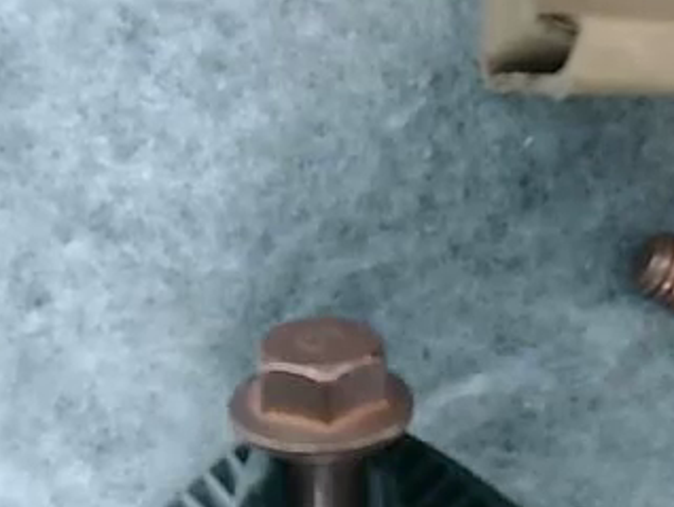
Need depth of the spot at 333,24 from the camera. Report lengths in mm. Around 132 millimetres.
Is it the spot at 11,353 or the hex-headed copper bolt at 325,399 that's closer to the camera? The hex-headed copper bolt at 325,399.
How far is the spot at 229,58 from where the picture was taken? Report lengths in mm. Around 131 millimetres.
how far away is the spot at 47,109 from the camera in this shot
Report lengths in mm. Around 132 millimetres.
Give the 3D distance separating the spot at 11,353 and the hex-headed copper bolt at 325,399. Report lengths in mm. Around 49 millimetres.
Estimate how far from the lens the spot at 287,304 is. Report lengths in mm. Around 133 millimetres.
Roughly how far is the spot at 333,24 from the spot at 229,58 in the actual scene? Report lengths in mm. Around 15 millimetres.
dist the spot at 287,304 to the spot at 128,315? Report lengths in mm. Around 22 millimetres.
